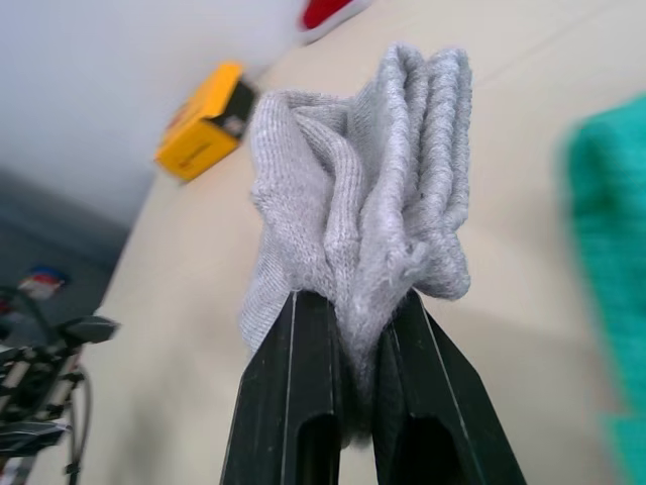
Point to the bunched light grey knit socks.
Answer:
(368,192)

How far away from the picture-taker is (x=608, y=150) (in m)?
0.16

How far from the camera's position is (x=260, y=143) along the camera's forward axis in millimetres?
93

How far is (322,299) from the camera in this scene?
0.07 m

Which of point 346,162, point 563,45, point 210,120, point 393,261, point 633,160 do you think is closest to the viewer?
point 393,261

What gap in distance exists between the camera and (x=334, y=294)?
0.07 m

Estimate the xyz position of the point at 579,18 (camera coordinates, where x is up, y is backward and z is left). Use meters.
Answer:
(0.156, -0.276, -0.182)

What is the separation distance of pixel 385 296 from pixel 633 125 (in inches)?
5.82

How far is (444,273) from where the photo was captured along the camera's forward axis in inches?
3.04

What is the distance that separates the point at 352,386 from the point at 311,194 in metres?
0.04

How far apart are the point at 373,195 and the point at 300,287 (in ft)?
0.07

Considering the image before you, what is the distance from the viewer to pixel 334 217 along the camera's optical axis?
0.255 feet

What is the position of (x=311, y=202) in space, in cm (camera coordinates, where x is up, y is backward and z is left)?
(0.8, -8.7, 0.3)

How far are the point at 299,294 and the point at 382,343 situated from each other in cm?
1.8

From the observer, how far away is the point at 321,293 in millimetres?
72

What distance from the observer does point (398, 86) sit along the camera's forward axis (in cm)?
8.7

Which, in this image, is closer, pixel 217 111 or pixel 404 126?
pixel 404 126

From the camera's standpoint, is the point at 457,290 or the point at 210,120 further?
the point at 210,120
